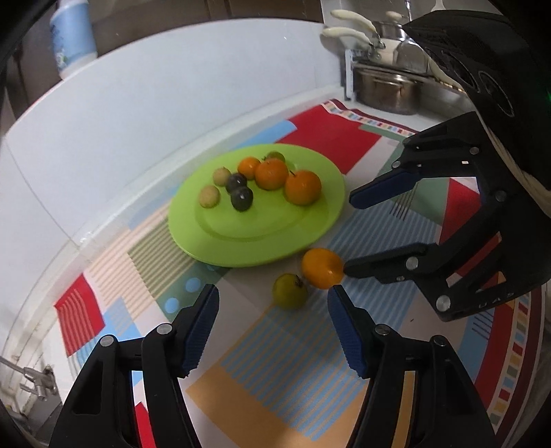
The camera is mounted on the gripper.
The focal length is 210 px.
Q1. How about the loose green fruit near (290, 291), does it exceed 10 mm across?
[a] No [b] Yes
A1. [b] Yes

Q2. Which one is closer to the lens, the loose green fruit near (290, 291) or the lime-green plate, in this image?
[a] the loose green fruit [b] the lime-green plate
A2. [a] the loose green fruit

Q3. Estimate the camera's range to the loose orange fruit near (322, 268).
[a] 161 mm [b] 288 mm [c] 90 mm [d] 517 mm
A3. [a] 161 mm

